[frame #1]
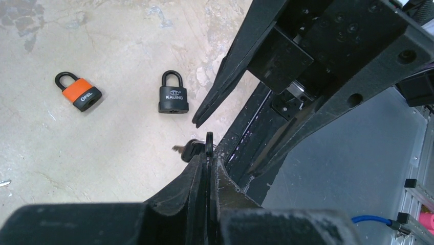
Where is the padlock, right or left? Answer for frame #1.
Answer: left
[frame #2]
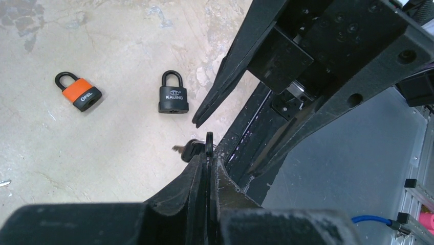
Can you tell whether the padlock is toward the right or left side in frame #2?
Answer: left
